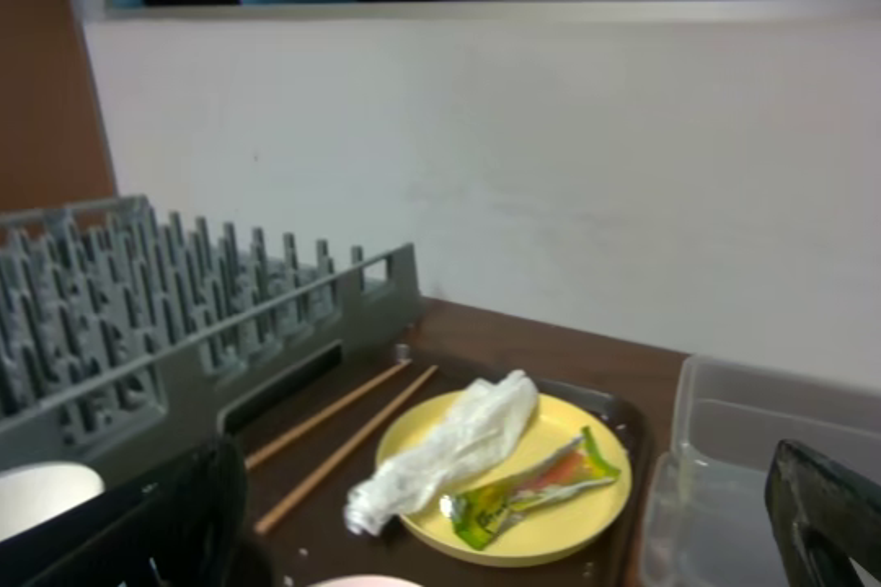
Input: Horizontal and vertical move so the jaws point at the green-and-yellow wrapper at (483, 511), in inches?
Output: 0.5 inches left and 8.1 inches down, roughly.
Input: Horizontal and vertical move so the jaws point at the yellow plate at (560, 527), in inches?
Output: 1.6 inches right and 8.6 inches down, roughly.
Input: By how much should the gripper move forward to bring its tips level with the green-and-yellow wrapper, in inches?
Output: 7.2 inches ahead.
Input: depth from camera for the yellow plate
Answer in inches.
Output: About 13.9 inches from the camera.
